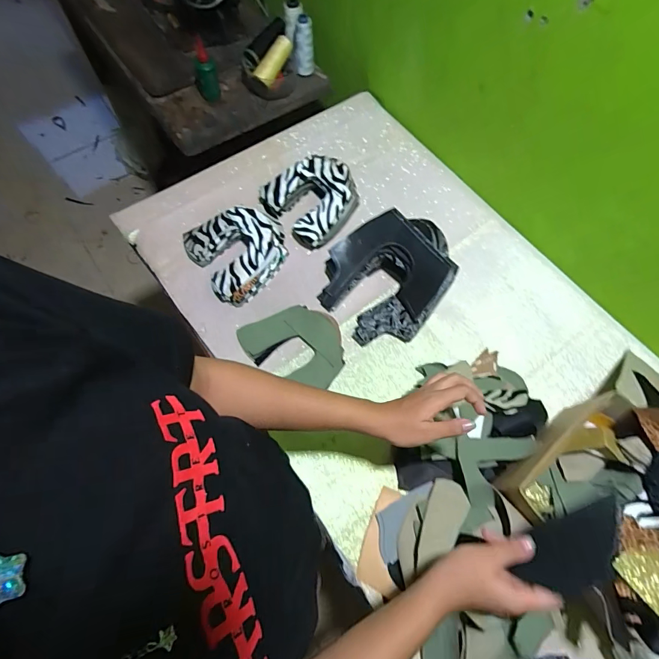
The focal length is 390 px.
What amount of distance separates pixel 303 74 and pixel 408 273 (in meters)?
0.603

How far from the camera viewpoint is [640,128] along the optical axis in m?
0.523

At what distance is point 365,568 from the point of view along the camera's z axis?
0.523 meters

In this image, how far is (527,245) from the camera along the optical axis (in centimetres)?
74.3

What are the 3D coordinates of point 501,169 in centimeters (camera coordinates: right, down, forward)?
(31.8, -29.6, 72.0)

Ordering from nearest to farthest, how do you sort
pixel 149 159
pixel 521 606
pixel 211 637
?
pixel 211 637 → pixel 521 606 → pixel 149 159

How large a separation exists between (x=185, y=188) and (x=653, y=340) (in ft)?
2.887

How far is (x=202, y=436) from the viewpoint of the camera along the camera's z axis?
0.238 metres

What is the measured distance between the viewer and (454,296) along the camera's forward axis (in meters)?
0.685

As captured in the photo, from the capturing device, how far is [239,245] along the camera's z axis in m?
0.718

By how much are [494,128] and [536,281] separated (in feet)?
0.914

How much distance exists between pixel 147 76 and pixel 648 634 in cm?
120.9

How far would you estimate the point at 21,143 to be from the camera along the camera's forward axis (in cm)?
169.3

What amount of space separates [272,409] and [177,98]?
2.594 ft

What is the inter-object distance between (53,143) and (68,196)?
29.5cm

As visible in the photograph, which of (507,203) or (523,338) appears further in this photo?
(507,203)

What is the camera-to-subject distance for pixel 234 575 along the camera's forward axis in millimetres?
219

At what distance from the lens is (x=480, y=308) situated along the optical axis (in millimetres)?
684

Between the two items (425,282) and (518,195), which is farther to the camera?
(518,195)

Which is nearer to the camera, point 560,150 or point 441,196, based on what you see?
point 560,150

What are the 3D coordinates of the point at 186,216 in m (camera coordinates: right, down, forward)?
(-0.270, -0.212, 0.731)

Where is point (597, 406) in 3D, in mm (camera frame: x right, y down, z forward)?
(359, 103, 521)

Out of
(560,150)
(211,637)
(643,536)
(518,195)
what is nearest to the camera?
(211,637)
